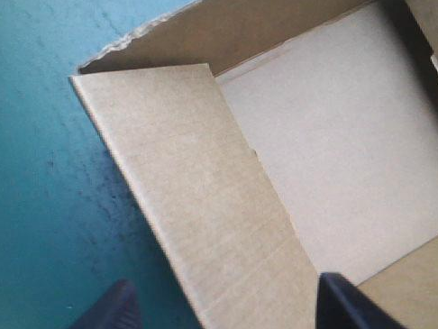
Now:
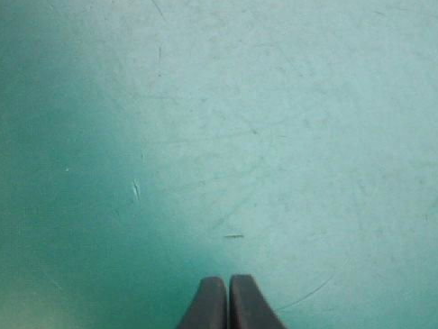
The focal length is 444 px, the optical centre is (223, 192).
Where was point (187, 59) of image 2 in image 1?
out of view
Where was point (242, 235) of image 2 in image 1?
out of view
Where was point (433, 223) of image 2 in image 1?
out of view
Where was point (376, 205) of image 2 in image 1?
out of view
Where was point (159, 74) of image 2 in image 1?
out of view
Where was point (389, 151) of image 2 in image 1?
out of view
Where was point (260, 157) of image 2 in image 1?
out of view
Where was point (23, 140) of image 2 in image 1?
out of view
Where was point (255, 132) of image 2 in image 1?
out of view
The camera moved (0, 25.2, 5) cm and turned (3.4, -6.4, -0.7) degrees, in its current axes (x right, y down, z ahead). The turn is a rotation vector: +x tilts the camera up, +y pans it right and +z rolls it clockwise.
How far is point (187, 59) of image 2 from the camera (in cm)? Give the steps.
In image 1: out of view, so can't triangulate
Depth by eye ≈ 22.0 cm
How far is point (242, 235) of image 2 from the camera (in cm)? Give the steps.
In image 1: out of view, so can't triangulate
Depth by eye ≈ 20.6 cm
